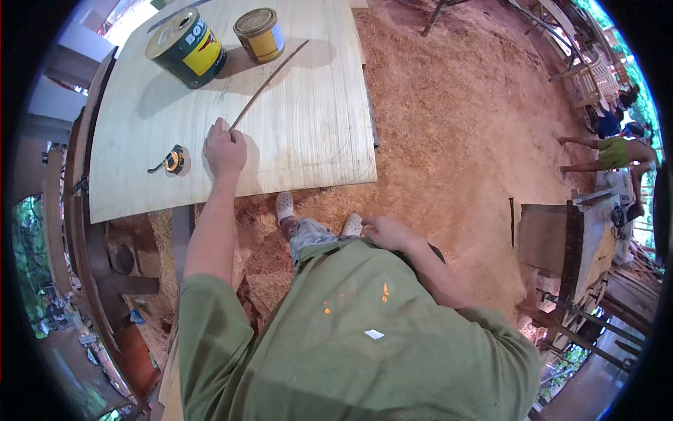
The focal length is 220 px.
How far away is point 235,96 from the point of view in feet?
1.461

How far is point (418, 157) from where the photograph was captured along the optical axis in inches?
51.97

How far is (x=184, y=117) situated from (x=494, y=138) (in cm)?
186.6

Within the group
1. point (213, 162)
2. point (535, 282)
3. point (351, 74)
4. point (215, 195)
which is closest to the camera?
point (215, 195)

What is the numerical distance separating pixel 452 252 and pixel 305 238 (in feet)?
3.578

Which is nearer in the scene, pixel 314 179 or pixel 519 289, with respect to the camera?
pixel 314 179

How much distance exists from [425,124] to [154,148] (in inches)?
59.20

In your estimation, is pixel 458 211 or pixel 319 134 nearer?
pixel 319 134

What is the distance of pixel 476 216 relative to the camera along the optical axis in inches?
51.64

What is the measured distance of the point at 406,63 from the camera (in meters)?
1.300

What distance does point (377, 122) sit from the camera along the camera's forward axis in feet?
4.373

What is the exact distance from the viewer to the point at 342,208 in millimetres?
1322

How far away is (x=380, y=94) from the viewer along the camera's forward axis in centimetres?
131.1

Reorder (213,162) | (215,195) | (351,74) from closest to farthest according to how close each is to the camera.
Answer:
(215,195) → (213,162) → (351,74)

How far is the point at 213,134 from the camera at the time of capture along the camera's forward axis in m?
0.403

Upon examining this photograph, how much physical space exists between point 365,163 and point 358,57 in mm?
295

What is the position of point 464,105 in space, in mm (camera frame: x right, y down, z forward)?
(935, -821, 1310)

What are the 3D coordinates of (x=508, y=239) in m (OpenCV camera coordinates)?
(1.278, 0.208, 1.287)

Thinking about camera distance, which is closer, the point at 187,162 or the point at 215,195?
the point at 215,195

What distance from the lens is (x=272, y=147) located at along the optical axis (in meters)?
0.457

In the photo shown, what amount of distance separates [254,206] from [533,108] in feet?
8.450

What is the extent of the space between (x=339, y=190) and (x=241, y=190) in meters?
0.908

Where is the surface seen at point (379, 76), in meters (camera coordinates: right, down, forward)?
(0.271, -0.984, 1.314)
